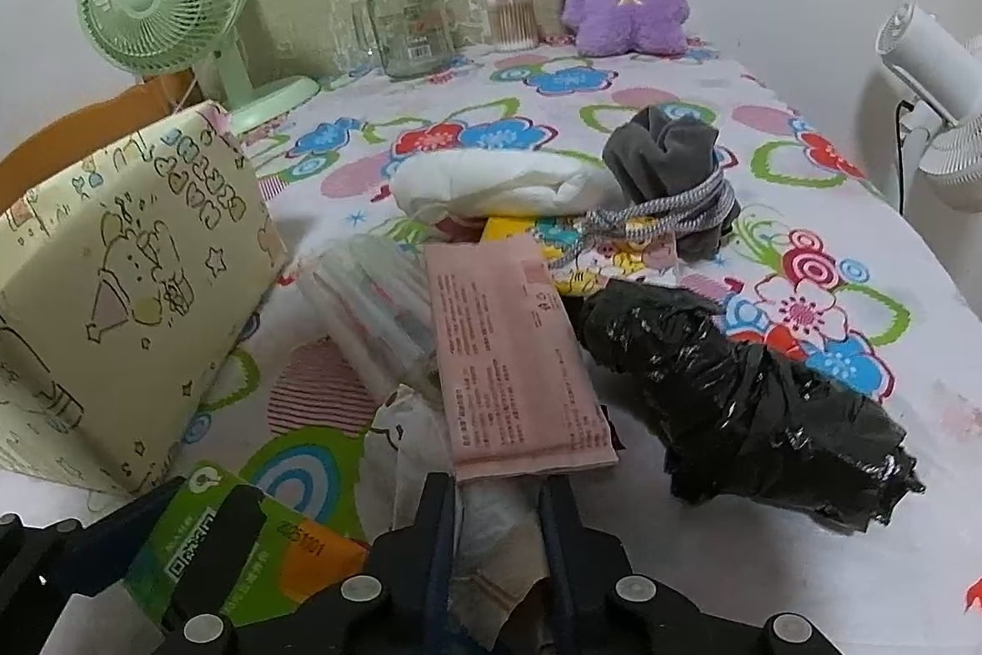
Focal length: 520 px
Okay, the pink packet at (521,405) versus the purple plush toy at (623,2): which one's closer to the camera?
The pink packet is closer to the camera.
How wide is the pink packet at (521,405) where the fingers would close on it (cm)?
Something like 3.9 centimeters.
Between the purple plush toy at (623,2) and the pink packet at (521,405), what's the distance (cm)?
Looks like 49.0 centimeters.
